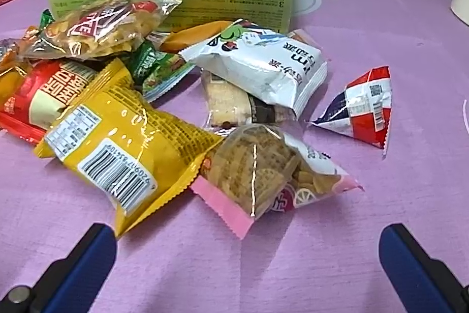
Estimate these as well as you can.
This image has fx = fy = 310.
[request] In a Ken Burns effect going from the snack packet near <272, 66> to the yellow bread pack near <139, 153>, does the view drift right or left? Answer in JSON.
[reply] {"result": "left"}
[request] Is a leftward move in the image the correct choice for getting from the snack packet near <272, 66> to the yellow bread pack near <139, 153>? Answer in JSON.
[reply] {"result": "yes"}
